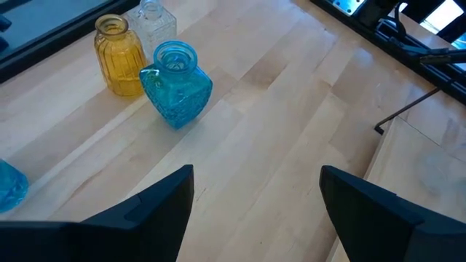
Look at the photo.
Would you mind estimating how wide the amber vase at (117, 42) is, in meters?

0.055 m

From where this photo was taken, how far away is the amber vase at (117, 42), in meters?

0.285 m

length the amber vase at (117, 42) please
Measure in meters.

0.115 m

What's the distance between the amber vase at (117, 42) and the teal-blue vase at (177, 84), in meters?

0.095 m

